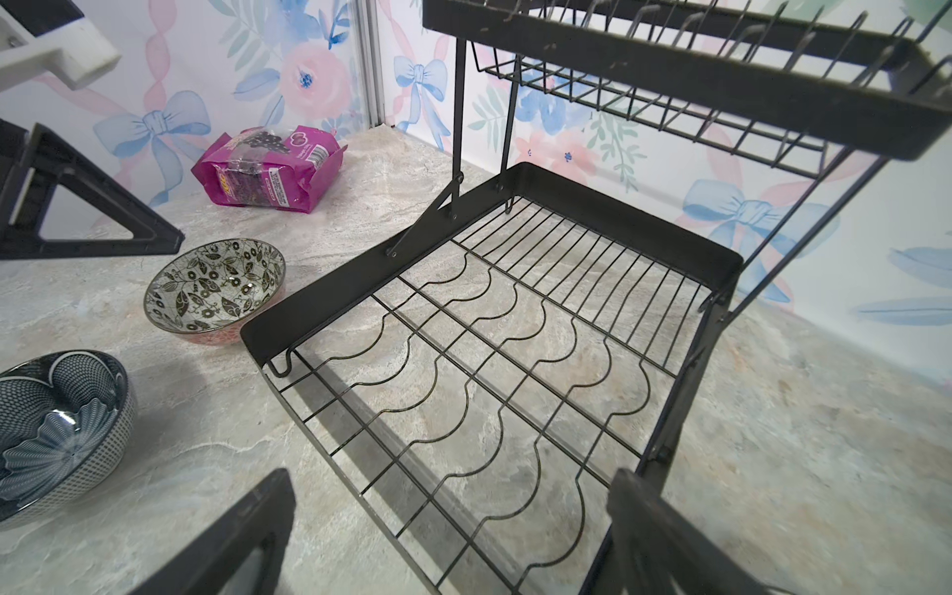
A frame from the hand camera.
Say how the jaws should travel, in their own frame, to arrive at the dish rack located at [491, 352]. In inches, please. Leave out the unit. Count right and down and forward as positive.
1.3, 4.3, 8.5
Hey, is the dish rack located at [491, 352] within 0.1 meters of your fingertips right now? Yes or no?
No.
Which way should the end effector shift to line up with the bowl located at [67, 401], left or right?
left
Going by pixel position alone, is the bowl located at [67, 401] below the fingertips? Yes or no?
No.
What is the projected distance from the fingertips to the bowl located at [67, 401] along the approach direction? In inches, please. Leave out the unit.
5.5
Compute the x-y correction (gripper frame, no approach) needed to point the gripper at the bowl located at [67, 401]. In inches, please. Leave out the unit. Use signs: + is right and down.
-12.3, 4.0
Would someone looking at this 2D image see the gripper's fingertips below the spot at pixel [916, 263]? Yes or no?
Yes.
